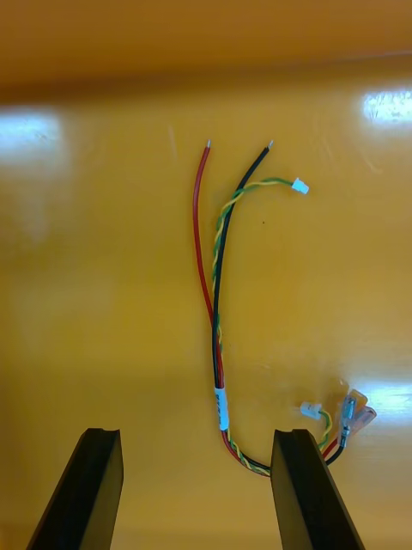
I'm wondering how far the spot at pixel (248, 458) is from the spot at pixel (161, 391).
A) 0.056 metres B) 0.027 metres
A

Which of these is closer to the viewer: the spot at pixel (248, 458) or the spot at pixel (49, 161)?
A) the spot at pixel (49, 161) B) the spot at pixel (248, 458)
A

How far does the camera sit from the spot at pixel (161, 391)?
A) 0.160 metres B) 0.260 metres C) 0.098 metres D) 0.060 metres
A

The spot at pixel (314, 335) is how far from the spot at pixel (98, 248)?
A) 0.099 metres B) 0.022 metres C) 0.059 metres D) 0.036 metres
A

I want to know how far the spot at pixel (144, 124) is from the camera.
A) 0.515 metres B) 1.051 metres C) 0.124 metres D) 0.252 metres
C

